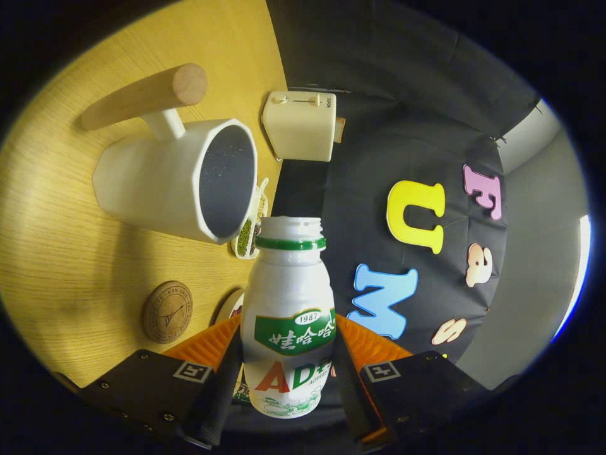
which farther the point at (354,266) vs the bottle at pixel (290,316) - The point at (354,266).
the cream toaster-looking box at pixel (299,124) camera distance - 36.3 centimetres.
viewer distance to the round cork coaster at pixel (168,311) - 16.9 centimetres.
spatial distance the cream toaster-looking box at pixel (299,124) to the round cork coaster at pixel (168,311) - 41.1 centimetres.
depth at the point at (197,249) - 25.1 centimetres.
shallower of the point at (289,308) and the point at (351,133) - The point at (289,308).
